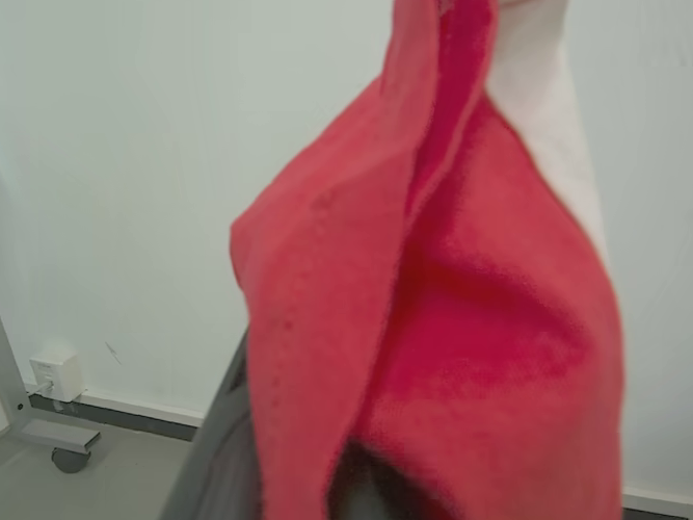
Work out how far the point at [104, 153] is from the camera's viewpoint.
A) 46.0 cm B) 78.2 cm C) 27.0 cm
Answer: B
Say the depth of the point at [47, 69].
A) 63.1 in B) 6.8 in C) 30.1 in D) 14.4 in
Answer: C
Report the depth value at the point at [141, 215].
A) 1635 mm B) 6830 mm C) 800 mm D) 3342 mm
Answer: C
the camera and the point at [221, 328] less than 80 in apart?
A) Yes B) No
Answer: A
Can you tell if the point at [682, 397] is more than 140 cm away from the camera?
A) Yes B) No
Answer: B
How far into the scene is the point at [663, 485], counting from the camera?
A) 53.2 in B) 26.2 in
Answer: B
